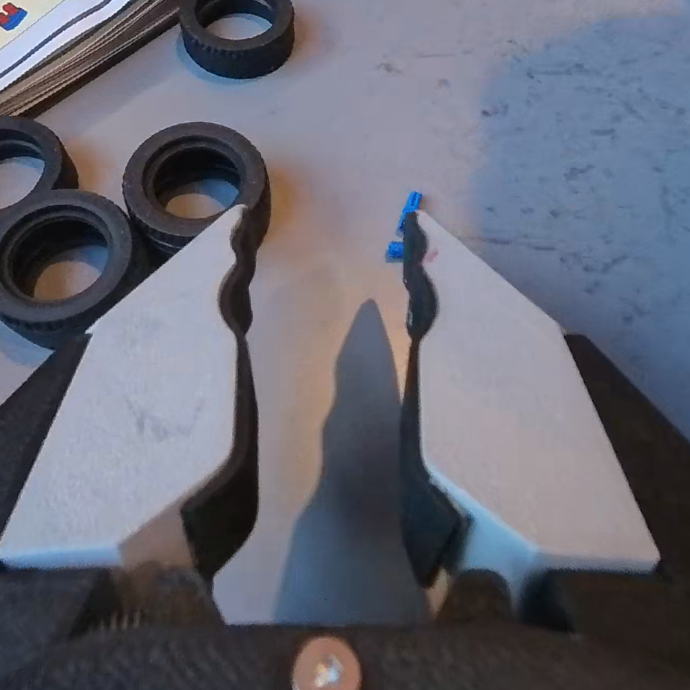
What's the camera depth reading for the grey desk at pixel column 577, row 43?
I'd say 22.4 centimeters.
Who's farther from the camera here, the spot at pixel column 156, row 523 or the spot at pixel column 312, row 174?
The spot at pixel column 312, row 174.
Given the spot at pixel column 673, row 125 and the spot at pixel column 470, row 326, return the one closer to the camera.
The spot at pixel column 470, row 326 sits closer.
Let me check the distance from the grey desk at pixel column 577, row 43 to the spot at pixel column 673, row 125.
Best guess: 5.0 centimeters.
